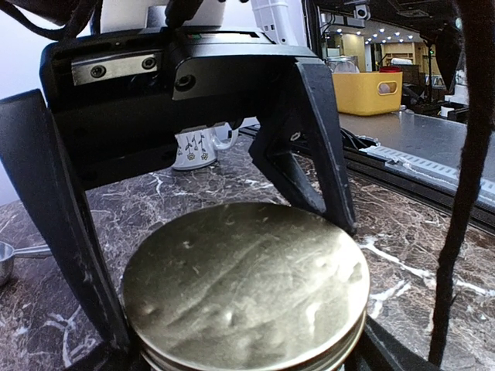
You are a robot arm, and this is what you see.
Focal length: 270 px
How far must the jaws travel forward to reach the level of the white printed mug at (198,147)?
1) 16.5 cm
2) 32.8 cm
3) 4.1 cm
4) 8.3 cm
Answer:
2
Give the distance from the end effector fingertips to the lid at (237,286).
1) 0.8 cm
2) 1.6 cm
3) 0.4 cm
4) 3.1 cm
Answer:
4
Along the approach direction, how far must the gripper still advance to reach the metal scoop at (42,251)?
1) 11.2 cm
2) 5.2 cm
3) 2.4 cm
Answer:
1
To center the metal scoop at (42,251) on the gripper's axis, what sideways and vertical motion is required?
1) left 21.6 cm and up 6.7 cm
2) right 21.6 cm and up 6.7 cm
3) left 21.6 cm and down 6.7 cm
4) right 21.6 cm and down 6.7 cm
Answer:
3
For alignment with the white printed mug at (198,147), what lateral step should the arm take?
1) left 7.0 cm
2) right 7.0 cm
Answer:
1
